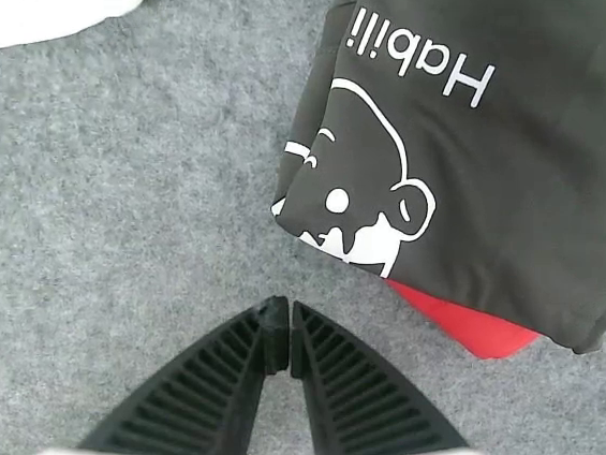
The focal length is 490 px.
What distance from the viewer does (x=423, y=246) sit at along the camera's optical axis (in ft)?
0.725

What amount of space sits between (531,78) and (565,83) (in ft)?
0.044

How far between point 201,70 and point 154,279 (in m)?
0.110

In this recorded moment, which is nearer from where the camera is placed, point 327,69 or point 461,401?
point 327,69

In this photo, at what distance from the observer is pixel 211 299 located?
26.2 centimetres

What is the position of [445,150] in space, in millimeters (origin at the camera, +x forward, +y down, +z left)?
(215, -34, -63)

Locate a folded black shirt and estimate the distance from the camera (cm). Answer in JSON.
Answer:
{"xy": [482, 158], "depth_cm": 21.3}

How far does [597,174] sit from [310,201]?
121 mm

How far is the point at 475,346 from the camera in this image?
25.2cm

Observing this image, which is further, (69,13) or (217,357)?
(69,13)

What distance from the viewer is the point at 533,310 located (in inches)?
8.49

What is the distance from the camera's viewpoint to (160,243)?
25.6cm

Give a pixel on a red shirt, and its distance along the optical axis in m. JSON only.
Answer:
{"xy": [473, 324], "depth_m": 0.244}

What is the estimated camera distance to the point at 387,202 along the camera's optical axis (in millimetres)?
217

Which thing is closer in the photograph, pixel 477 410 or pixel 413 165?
pixel 413 165

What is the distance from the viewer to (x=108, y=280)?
0.845 ft

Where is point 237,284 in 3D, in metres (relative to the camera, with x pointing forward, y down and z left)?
(0.262, 0.031, 0.035)

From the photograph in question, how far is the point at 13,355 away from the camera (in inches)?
10.29

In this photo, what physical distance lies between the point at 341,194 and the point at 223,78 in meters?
0.087
